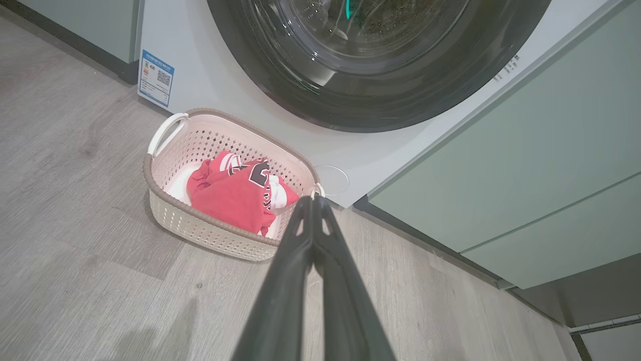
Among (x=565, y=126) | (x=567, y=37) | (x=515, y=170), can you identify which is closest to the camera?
(x=567, y=37)

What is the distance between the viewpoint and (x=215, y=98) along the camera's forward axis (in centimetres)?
53.2

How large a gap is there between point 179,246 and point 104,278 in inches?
4.68

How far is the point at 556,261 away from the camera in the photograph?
32.62 inches

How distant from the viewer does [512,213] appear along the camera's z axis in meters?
0.681

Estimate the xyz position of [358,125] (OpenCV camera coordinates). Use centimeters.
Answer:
(7.2, -12.8, 47.7)

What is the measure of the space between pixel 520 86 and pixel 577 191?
377mm

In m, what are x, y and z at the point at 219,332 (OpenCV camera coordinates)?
(-0.179, 0.247, 0.421)

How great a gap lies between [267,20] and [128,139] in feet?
1.295

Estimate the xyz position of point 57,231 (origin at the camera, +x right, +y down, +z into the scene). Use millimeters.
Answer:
(-423, 65, 370)

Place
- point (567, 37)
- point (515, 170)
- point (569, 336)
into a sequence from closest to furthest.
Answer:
point (567, 37) < point (515, 170) < point (569, 336)

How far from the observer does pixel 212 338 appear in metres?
0.410

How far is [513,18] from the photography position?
1.086ft

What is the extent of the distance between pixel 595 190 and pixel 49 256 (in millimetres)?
1139

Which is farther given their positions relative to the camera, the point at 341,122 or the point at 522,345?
the point at 522,345

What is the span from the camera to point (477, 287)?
98.0cm

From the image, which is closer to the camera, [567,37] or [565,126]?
[567,37]

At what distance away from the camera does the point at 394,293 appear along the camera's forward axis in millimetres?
709

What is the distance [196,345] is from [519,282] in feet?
3.794

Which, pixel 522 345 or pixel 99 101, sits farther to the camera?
pixel 522 345

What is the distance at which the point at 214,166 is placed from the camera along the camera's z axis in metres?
0.523

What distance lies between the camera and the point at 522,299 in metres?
1.151

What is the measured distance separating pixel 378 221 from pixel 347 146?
0.380 meters
